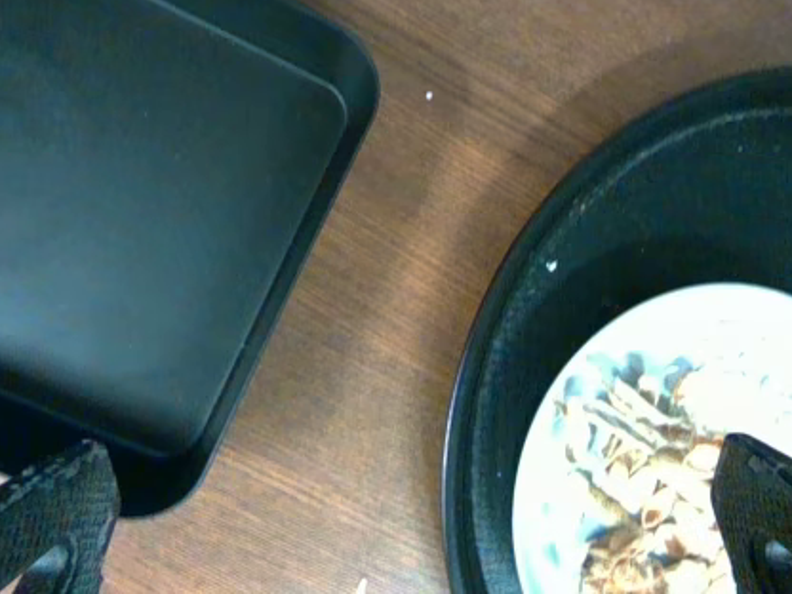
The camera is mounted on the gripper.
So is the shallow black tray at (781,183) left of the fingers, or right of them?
Right.
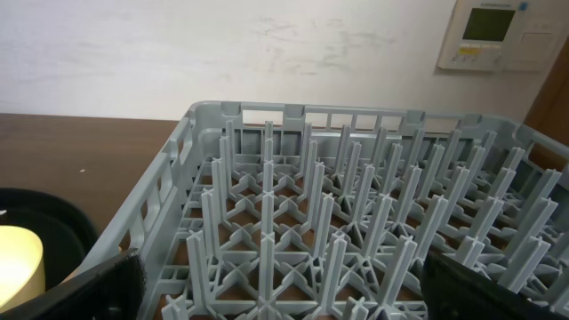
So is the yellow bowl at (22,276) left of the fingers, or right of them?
Left.
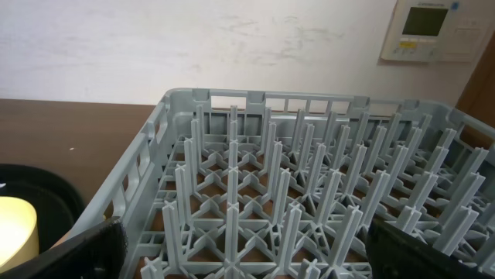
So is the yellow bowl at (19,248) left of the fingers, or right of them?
Left.
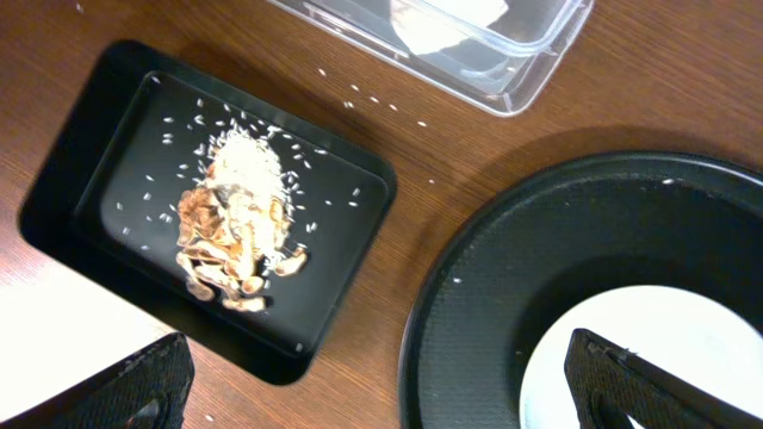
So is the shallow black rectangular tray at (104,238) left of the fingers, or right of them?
Left.
